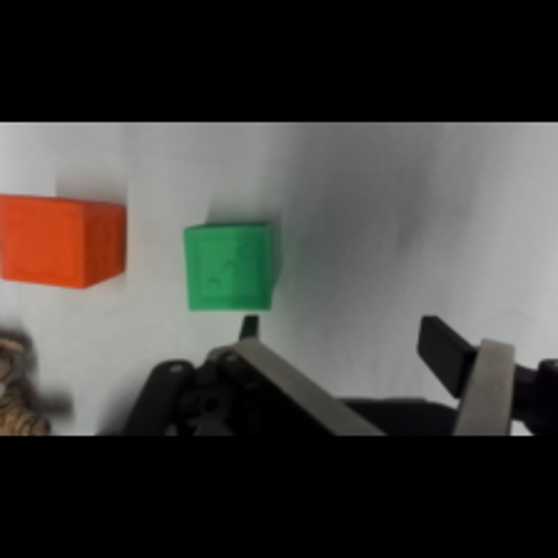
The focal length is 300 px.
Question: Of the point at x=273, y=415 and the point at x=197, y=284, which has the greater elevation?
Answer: point at x=273, y=415

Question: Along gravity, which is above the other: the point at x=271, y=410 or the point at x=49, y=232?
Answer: point at x=271, y=410

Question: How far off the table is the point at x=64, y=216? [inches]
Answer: 1.9

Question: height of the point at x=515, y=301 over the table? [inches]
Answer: 0.0

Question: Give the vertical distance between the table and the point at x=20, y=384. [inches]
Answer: 0.0

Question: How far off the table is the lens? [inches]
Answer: 9.2

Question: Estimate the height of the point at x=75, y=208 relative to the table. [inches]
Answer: 1.9

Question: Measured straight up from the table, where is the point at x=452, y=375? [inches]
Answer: 4.7

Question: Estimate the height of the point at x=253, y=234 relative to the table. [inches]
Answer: 2.0

